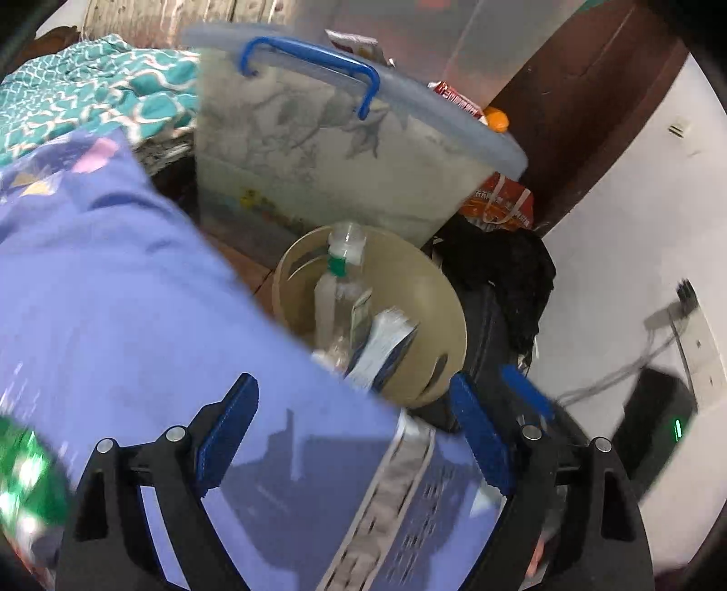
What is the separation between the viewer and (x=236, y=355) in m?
0.176

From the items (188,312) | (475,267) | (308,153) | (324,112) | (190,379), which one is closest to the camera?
(190,379)

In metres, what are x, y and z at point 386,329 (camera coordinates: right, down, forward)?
(0.038, 0.029, 0.351)

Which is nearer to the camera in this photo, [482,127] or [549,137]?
[482,127]

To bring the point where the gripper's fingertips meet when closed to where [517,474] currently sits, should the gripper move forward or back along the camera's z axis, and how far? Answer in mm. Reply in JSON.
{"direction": "back", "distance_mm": 74}

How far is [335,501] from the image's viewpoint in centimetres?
15.0

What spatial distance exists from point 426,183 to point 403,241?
0.275 ft

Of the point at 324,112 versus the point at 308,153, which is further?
the point at 308,153

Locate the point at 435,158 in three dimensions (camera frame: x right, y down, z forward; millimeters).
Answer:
(80, -151, 249)

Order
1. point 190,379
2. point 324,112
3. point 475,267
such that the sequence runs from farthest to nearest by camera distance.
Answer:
point 475,267
point 324,112
point 190,379

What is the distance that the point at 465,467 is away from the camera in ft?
0.632

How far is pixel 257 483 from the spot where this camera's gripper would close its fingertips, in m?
0.097

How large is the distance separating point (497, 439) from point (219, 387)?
162mm

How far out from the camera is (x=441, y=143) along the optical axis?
0.233m

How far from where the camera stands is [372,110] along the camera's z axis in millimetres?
224

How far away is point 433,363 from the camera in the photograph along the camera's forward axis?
31.6 centimetres

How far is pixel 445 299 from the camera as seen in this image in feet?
1.090

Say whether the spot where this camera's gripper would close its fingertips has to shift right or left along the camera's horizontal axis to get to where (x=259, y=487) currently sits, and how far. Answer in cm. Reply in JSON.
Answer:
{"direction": "left", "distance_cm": 5.9}

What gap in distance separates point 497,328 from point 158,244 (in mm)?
685

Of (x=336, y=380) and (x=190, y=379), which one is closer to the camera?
(x=190, y=379)

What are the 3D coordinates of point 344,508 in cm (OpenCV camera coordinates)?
(-0.8, 13.4, 14.9)

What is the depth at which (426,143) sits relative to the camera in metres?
0.238

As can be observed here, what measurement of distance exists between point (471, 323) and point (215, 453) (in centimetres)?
62.3

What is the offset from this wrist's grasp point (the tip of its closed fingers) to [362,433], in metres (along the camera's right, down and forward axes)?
(0.005, 0.054, 0.050)

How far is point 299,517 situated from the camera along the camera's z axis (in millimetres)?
136

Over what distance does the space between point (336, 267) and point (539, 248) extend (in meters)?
0.727

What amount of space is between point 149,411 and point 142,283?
0.334ft
